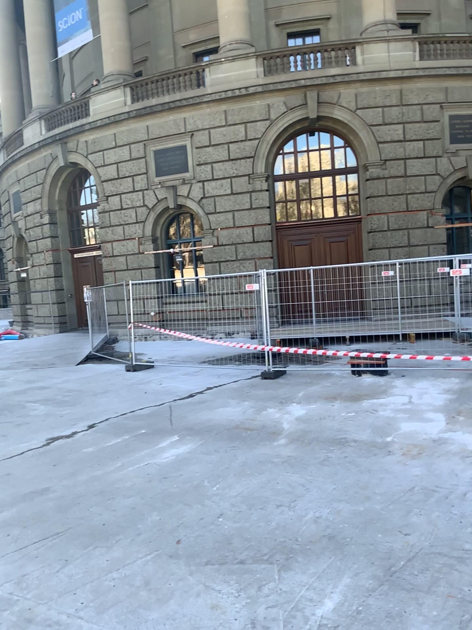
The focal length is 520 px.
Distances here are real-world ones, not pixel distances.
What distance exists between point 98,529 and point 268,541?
1.17 m

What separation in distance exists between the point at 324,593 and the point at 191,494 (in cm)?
160

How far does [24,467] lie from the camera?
194 inches

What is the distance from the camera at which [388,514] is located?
3.55m

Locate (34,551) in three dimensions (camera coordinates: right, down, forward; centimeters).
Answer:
(-126, 153, 327)

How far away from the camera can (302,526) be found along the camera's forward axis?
3426mm

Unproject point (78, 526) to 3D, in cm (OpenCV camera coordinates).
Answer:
(-107, 150, 358)

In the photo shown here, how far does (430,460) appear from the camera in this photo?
456 centimetres

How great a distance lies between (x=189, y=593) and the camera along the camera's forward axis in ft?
8.96

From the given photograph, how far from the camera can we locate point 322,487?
4090 mm

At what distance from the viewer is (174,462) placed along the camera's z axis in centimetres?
486

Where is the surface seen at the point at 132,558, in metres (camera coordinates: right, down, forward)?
(-0.61, 1.50, 3.11)

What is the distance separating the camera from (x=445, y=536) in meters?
3.21

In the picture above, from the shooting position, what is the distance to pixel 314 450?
197 inches
